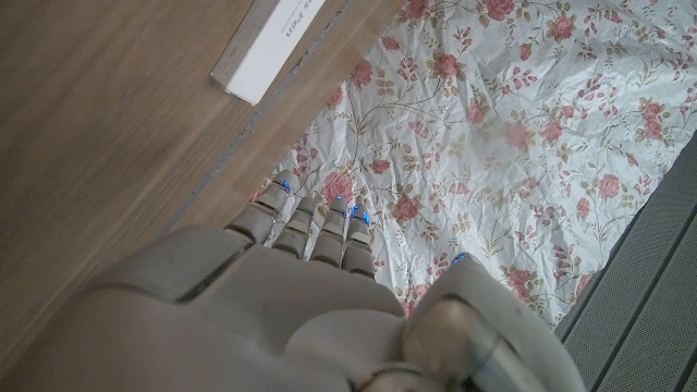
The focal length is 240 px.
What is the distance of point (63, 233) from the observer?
0.17 meters

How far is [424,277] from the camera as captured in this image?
24.22 inches

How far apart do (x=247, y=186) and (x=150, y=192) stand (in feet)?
0.81

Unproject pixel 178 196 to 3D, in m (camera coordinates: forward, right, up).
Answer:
(0.263, -0.189, 0.008)

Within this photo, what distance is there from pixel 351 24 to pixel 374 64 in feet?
0.74

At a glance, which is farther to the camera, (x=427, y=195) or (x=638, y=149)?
(x=638, y=149)

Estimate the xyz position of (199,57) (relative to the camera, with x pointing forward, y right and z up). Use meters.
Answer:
(0.167, -0.105, 0.093)

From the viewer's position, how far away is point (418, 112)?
0.59 meters

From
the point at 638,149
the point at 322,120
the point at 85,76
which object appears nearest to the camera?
the point at 85,76

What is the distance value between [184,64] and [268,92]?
129mm

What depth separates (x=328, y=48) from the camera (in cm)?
35.9

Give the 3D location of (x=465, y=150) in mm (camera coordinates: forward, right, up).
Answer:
(609, 281, 124)

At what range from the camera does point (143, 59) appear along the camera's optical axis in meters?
0.14

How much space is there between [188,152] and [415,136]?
48.4 centimetres

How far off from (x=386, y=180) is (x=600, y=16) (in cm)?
68.1

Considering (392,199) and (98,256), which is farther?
(392,199)

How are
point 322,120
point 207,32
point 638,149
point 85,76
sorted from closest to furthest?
point 85,76 < point 207,32 < point 322,120 < point 638,149

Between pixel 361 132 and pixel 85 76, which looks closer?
pixel 85 76

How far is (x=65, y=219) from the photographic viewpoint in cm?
16.0

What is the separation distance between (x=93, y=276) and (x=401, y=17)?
0.70m

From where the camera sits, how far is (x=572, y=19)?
0.61 metres

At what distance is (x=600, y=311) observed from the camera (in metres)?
1.20

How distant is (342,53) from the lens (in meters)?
0.43
